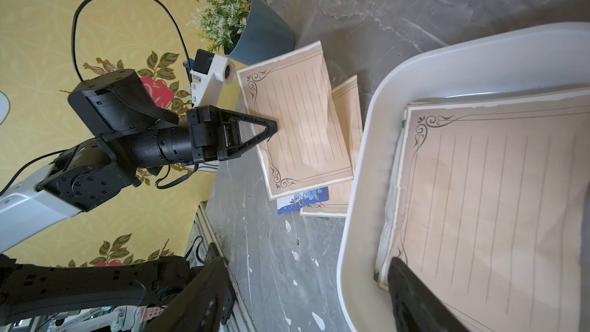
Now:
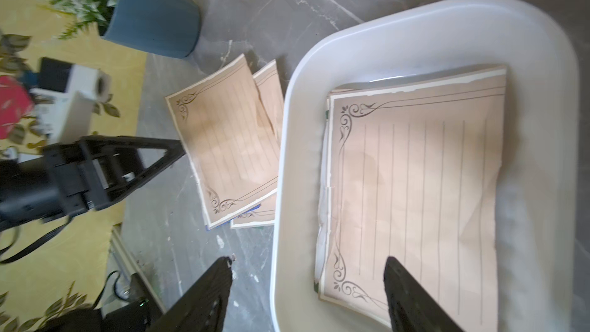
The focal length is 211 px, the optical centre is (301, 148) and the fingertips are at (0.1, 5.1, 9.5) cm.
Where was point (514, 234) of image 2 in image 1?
out of view
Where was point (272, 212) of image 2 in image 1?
[339, 206]
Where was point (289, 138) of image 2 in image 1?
[368, 141]
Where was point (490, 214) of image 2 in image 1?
[575, 229]
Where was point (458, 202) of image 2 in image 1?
[538, 213]
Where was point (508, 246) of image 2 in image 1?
out of view
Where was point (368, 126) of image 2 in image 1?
[444, 135]
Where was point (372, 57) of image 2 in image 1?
[454, 75]
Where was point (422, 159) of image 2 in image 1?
[500, 170]
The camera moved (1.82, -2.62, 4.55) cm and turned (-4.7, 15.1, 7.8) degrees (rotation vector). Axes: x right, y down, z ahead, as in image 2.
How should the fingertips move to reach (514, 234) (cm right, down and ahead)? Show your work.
Match in image 1: out of view, so can't triangulate
Depth ≈ 13.9 cm
Right of the camera ≈ 14.1 cm
Down from the camera ≈ 5.3 cm
From the fingertips = (right, down, depth) − fingertips = (14.1, 5.3, 13.9) − (0.1, 5.1, 9.5) = (14.0, 0.2, 4.4) cm
Would the fingertips close on that exact spot? no
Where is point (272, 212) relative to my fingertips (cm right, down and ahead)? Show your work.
Match in image 1: (339, 206)
Lens distortion: small
Corrected for the turn = (339, 206) rotated by (4.7, -15.1, -7.8) degrees = (289, 185)
Shift in y = 185 − 212 = -27 px
Pixels from centre = 185 − 148 = 37 px
Depth = (focal length × move down − pixels from centre × move ahead) ÷ shift = (211 × (-2.62) − 37 × 4.55) ÷ (-27) = (-552.82 − 168.35) ÷ (-27) = -721.17 ÷ (-27) = 26.7 cm
Right of the camera ≈ -3.8 cm
Down from the camera ≈ 7.6 cm
From the fingertips = (right, down, depth) − fingertips = (-3.8, 7.6, 26.7) − (0.1, 5.1, 9.5) = (-3.9, 2.5, 17.2) cm
Would the fingertips close on that exact spot? no
